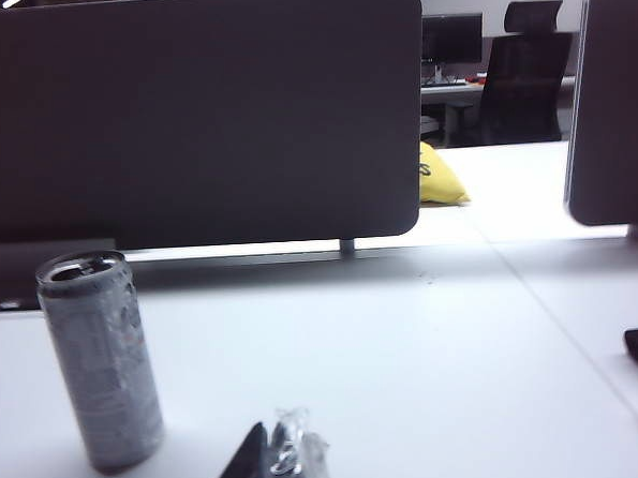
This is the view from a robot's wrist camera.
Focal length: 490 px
The scene depth at the spot at 621,369 is 411 millimeters.
The scene depth at the spot at 374,278 is 604 millimeters.
The scene depth at the spot at 100,128 is 628 millimeters.
The scene depth at the spot at 183,433 is 370 millimeters.
